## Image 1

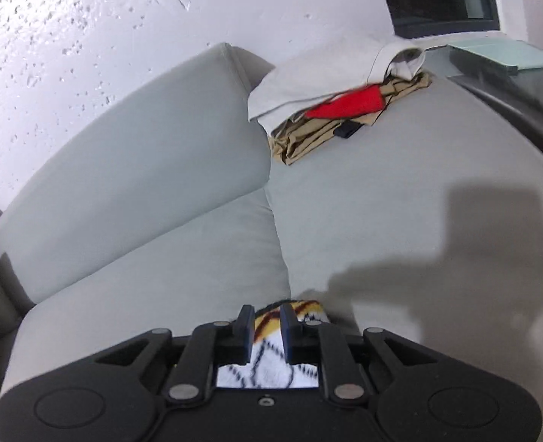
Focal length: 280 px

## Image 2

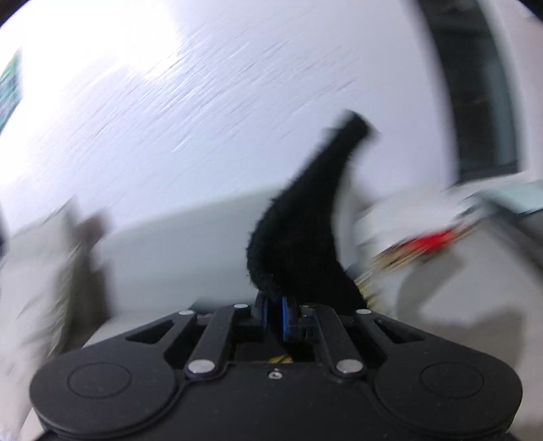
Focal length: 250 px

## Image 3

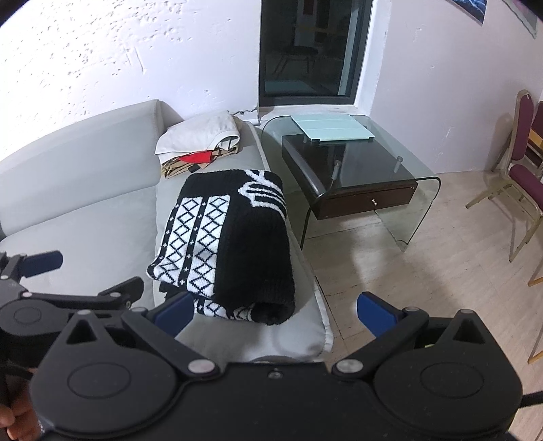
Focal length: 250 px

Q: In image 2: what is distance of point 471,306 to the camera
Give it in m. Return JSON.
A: {"result_m": 0.304}
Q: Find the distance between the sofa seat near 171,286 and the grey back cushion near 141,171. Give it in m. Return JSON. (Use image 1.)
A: {"result_m": 0.221}
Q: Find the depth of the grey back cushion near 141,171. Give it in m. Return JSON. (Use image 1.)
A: {"result_m": 0.472}
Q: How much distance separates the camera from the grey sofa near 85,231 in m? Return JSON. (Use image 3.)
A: {"result_m": 0.593}
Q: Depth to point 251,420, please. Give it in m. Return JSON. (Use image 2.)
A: {"result_m": 0.039}
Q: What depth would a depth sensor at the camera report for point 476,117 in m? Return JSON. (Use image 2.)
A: {"result_m": 0.631}
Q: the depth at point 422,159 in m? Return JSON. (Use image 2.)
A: {"result_m": 0.655}
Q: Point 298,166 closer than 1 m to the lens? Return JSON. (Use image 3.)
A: {"result": true}
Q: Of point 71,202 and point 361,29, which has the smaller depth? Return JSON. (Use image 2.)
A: {"result": "point 361,29"}
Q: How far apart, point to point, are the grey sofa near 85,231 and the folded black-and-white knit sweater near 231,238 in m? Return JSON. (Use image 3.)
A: {"result_m": 0.531}
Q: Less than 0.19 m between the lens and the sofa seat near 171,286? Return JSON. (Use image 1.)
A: {"result": false}
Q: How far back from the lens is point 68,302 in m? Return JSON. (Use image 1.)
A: {"result_m": 0.488}
